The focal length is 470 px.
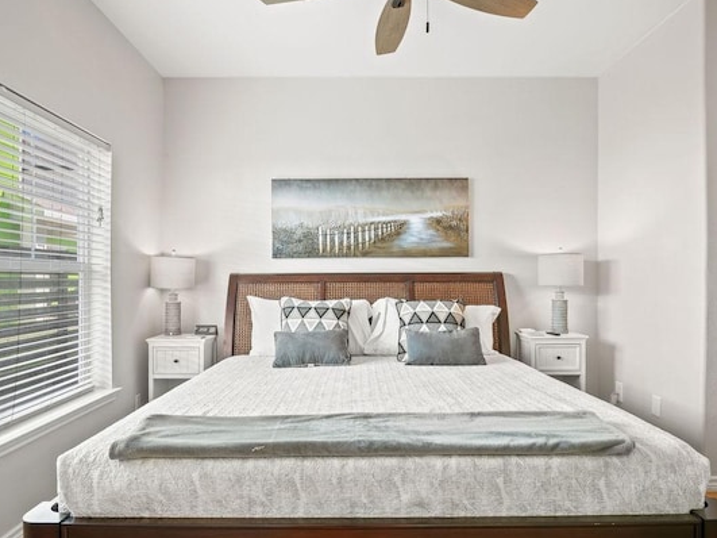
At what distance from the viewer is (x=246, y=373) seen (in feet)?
9.15

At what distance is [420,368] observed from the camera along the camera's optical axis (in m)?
2.90

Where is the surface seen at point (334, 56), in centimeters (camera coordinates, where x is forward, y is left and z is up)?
(346, 18, 155)

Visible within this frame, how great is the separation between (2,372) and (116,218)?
4.24 ft

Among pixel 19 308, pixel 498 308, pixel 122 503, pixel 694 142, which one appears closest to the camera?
pixel 122 503

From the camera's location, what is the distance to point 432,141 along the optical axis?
3.83 m

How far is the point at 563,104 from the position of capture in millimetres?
3850

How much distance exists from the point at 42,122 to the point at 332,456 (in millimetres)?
2267

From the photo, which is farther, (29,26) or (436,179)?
(436,179)

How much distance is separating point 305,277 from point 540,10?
2.40m

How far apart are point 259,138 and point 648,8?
280 centimetres

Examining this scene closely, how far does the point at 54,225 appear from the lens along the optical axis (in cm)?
258

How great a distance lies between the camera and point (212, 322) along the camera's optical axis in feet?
12.6

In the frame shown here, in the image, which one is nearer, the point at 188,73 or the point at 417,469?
the point at 417,469

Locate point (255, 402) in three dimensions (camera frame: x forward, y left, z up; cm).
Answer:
(214, 46, -60)

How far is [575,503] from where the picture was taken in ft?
4.83

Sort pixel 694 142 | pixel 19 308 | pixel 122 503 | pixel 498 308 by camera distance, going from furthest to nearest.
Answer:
pixel 498 308
pixel 694 142
pixel 19 308
pixel 122 503

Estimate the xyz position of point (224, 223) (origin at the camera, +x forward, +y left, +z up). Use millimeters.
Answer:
(3849, 1086, 367)

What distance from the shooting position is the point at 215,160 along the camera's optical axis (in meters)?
3.85

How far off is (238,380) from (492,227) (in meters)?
2.35

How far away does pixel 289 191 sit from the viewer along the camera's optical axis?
3.80m

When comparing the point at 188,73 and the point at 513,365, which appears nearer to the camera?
the point at 513,365

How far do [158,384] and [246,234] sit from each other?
1.36 meters
